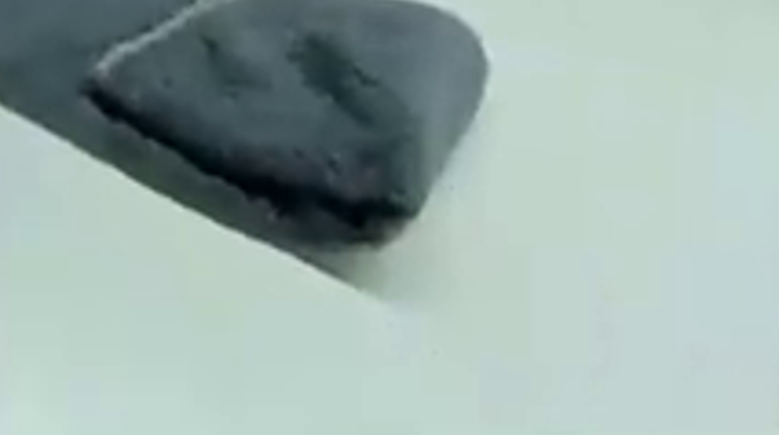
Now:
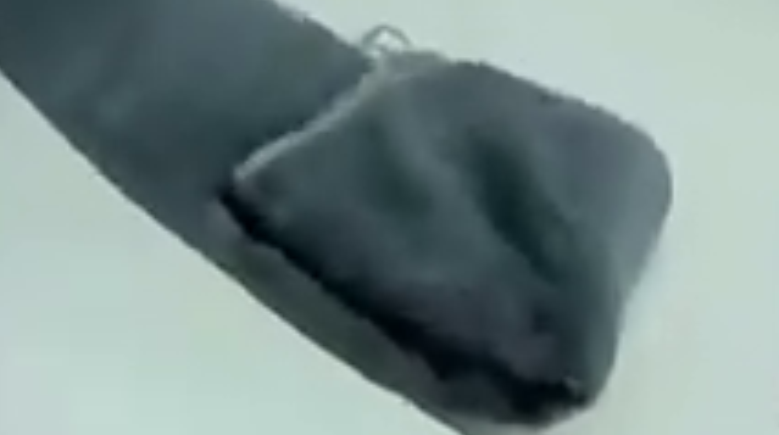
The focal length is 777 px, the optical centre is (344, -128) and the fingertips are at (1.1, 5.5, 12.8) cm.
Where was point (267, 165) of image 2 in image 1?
[120, 62]
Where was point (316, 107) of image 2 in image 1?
[160, 18]
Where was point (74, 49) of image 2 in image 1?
out of view
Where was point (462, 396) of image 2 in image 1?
[307, 229]
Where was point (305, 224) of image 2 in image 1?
[158, 107]
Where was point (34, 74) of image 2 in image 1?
out of view
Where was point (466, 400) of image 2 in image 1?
[310, 233]
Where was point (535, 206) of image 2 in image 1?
[352, 74]
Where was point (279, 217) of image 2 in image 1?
[135, 102]
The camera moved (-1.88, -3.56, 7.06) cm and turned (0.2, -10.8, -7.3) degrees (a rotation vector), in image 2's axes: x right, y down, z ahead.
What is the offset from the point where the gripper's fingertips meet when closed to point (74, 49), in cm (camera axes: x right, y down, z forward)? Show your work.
Match in image 1: out of view, so can't triangulate
Depth by eye ≈ 34.9 cm
Right of the camera ≈ -12.9 cm
Down from the camera ≈ 8.5 cm
Offset = (right, down, depth) − fingertips = (-12.9, 8.5, 34.9) − (1.1, 5.5, 12.8) = (-14.0, 3.0, 22.1) cm
If I closed now, would that point be between the fingertips? no
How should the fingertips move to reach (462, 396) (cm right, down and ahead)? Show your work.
Match in image 1: (307, 229)
Lens distortion: too large to triangulate
Depth by eye ≈ 22.1 cm
Right of the camera ≈ 4.1 cm
Down from the camera ≈ 18.1 cm
Offset = (right, down, depth) − fingertips = (4.1, 18.1, 22.1) − (1.1, 5.5, 12.8) = (3.0, 12.6, 9.3) cm
If I closed now, would that point be between the fingertips? no
